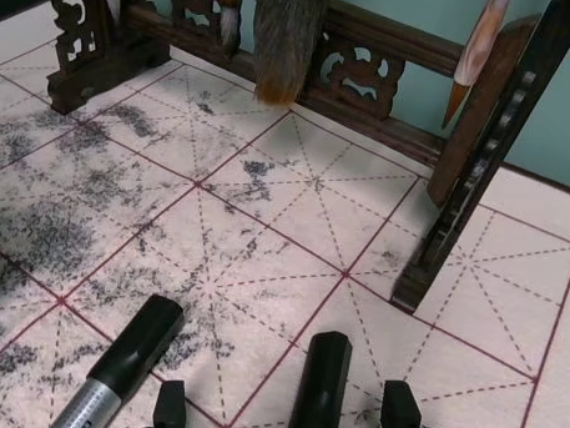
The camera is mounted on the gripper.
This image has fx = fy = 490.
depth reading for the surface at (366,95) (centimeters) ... 24.7
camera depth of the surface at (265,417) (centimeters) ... 19.8
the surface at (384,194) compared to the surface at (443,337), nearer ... surface at (443,337)
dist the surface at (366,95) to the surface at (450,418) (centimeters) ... 15.3
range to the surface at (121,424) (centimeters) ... 18.9
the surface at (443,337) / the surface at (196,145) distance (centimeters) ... 18.4
